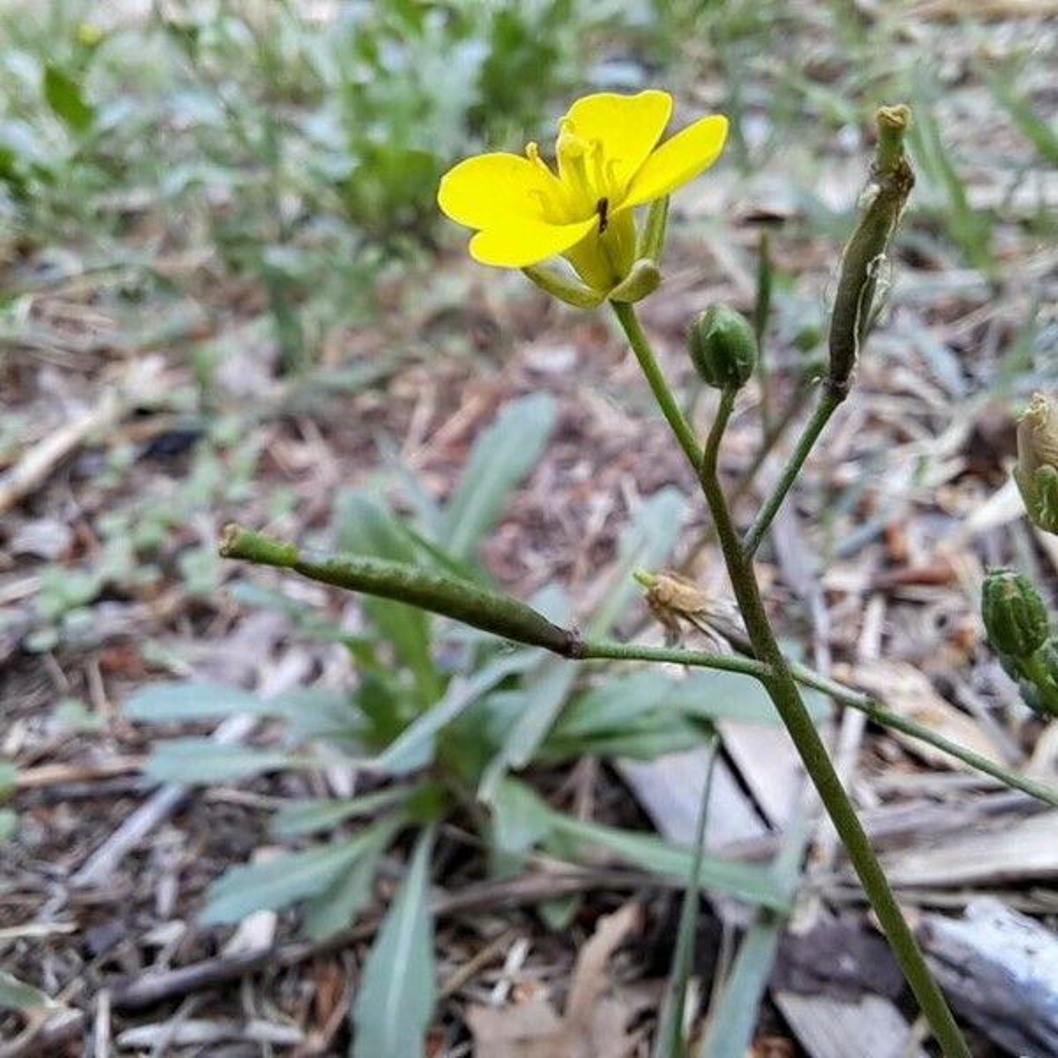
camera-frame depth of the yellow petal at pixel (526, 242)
117 mm.
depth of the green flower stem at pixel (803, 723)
123 mm.
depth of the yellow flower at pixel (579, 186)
121 mm.
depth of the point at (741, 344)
121 mm.
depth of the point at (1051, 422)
128 mm.
